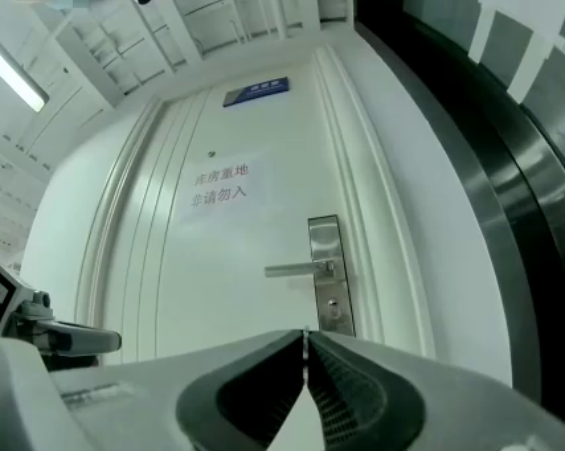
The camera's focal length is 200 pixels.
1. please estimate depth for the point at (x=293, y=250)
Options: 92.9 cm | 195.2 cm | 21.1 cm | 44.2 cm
44.2 cm
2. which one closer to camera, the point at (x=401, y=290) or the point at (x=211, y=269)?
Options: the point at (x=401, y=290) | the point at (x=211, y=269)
the point at (x=401, y=290)
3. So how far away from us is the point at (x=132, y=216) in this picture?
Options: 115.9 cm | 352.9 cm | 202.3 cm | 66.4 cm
66.4 cm
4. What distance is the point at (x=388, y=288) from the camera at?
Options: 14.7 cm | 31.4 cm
31.4 cm
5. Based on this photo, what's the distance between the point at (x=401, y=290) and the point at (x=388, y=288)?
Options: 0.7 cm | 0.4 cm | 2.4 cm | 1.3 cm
2.4 cm
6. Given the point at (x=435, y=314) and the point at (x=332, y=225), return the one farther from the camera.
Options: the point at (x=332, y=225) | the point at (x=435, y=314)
the point at (x=332, y=225)
